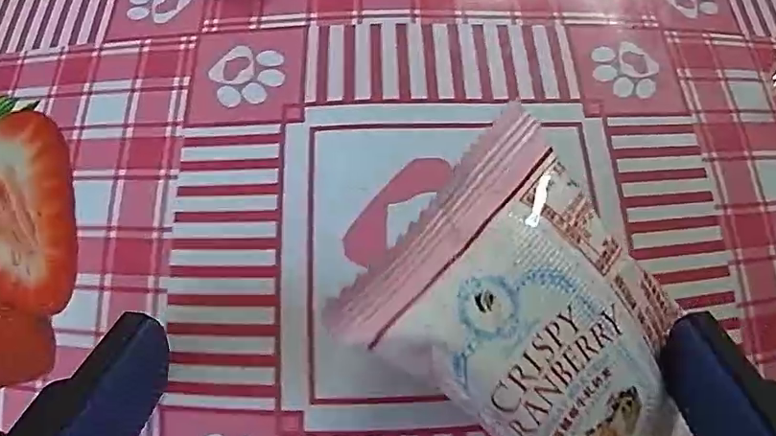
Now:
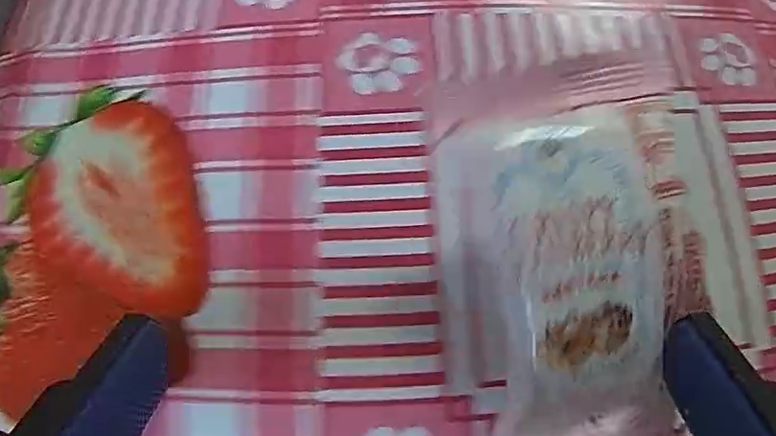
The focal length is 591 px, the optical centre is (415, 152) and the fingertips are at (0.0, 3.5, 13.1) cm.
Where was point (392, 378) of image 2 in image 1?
[228, 388]
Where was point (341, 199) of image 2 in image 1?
[196, 209]
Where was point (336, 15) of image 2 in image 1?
[214, 28]
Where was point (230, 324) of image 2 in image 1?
[88, 325]
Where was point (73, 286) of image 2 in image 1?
out of view
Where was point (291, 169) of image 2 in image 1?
[155, 178]
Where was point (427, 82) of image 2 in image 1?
[291, 94]
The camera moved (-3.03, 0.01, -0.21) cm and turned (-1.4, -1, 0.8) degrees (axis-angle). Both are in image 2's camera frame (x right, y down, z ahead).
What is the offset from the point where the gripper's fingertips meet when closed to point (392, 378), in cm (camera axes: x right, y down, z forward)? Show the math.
In image 1: (228, 388)
Lens distortion: too large to triangulate
Depth ≈ 11.1 cm
Right of the camera ≈ -0.4 cm
Down from the camera ≈ 4.5 cm
Offset = (right, down, depth) − fingertips = (-0.4, 4.5, 11.1) − (0.0, 3.5, 13.1) = (-0.4, 1.0, -2.0) cm
If I closed now, would that point be between the fingertips? yes
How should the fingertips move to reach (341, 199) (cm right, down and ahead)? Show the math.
In image 1: (196, 209)
Lens distortion: too large to triangulate
Depth ≈ 12.8 cm
Right of the camera = (x − centre x) × depth ÷ focal length = (341 − 415) × 12.8 ÷ 591 = -1.6 cm
Down from the camera = (y − centre y) × depth ÷ focal length = (199 − 152) × 12.8 ÷ 591 = 1.0 cm
Offset = (right, down, depth) − fingertips = (-1.6, 1.0, 12.8) − (0.0, 3.5, 13.1) = (-1.6, -2.5, -0.3) cm
If I closed now, would that point be between the fingertips? no
